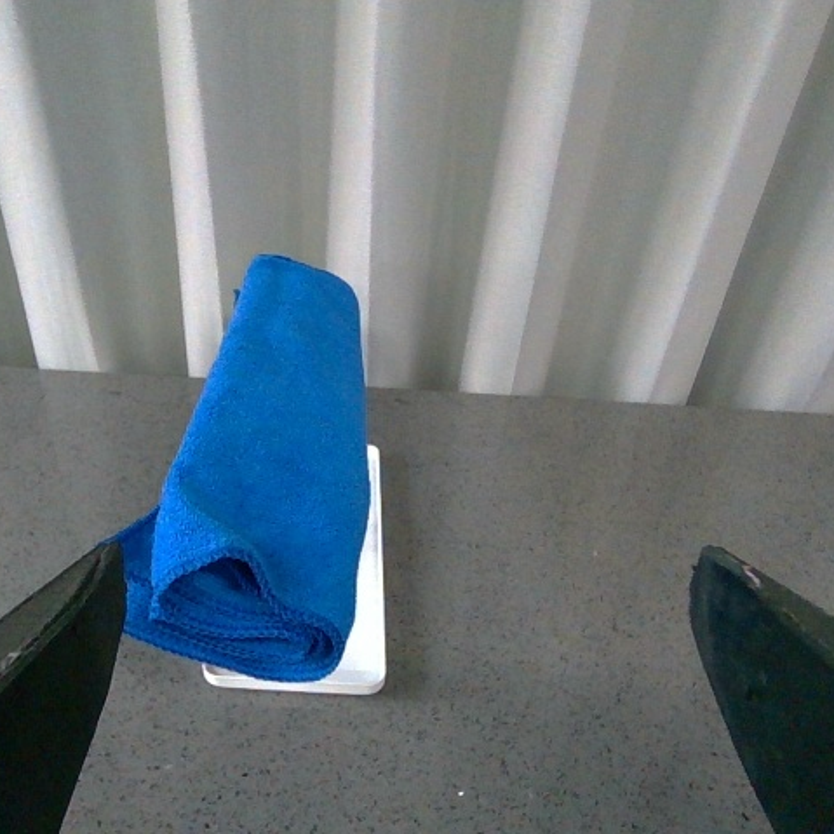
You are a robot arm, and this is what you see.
**Question:** how much do we shift the wrist sideways to center the fingers on the towel at column 270, row 469
In cm, please. Leave out the unit. Use signs: + is right.
**Answer:** -4.1

**Question:** What's the depth of the towel at column 270, row 469 in this frame? In cm, please. Leave out the unit.
**Answer:** 33.3

